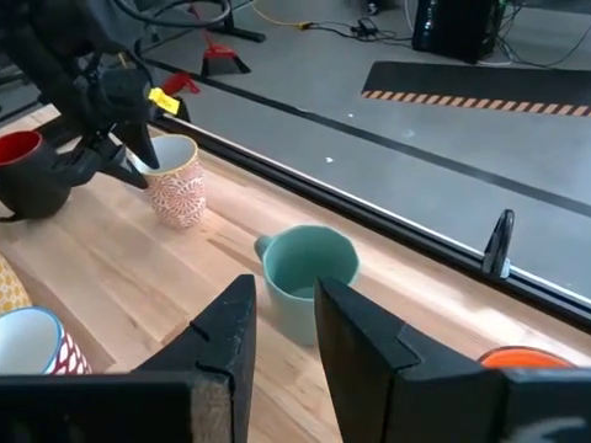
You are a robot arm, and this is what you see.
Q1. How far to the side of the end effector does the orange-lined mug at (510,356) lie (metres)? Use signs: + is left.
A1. -0.171

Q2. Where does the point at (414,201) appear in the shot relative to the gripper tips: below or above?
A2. above

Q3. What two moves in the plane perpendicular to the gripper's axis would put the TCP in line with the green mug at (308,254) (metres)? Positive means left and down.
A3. [-0.047, +0.121]

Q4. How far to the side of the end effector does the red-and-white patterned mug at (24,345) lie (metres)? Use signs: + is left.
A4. +0.212

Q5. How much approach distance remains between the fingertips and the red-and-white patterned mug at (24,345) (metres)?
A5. 0.194

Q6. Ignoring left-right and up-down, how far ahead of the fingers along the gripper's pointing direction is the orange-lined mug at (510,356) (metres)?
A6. 0.133

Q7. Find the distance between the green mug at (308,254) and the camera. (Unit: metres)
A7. 0.416

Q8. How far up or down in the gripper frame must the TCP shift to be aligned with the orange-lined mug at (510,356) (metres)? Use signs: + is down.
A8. +0.131

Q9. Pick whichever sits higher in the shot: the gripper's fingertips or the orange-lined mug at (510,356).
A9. the gripper's fingertips

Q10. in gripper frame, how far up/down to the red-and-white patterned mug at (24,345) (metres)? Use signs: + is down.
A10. +0.169

